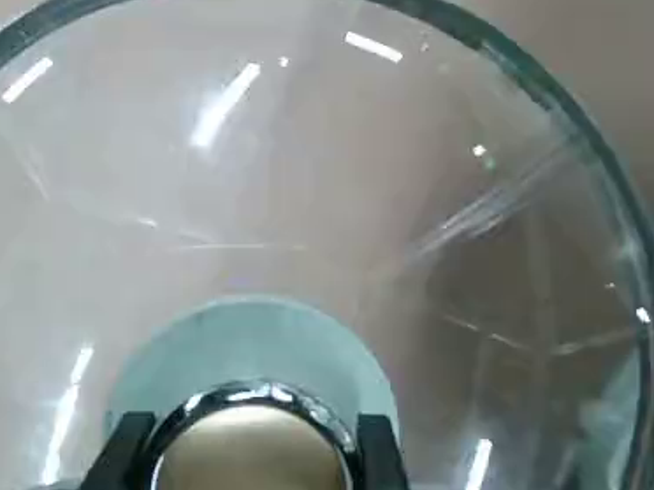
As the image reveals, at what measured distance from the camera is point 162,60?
0.631 ft

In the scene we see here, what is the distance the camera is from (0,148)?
0.184 meters

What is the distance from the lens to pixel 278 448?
128mm

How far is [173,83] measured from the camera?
199 mm

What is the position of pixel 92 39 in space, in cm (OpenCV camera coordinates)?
(-6.3, -5.5, 17.8)

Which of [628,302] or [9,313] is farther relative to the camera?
[9,313]

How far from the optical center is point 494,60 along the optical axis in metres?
0.175

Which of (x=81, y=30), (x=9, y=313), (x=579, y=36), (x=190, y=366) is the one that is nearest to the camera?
(x=190, y=366)

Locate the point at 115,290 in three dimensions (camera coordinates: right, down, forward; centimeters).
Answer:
(-7.1, 1.5, 22.7)

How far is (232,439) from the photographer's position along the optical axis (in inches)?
5.00

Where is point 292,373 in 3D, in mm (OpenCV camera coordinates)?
(-7, 27, 143)

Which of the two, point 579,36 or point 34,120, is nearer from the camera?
point 34,120

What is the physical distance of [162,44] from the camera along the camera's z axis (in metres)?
0.188

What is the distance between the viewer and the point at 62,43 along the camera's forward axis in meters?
0.176

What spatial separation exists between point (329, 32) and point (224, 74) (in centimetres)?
3.4

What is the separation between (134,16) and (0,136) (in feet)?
0.162

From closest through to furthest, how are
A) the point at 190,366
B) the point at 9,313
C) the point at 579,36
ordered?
the point at 190,366, the point at 9,313, the point at 579,36

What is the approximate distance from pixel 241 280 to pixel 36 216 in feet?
0.266

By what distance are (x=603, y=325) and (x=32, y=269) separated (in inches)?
6.63

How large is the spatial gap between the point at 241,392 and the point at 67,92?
4.14 inches

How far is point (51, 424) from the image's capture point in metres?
0.219
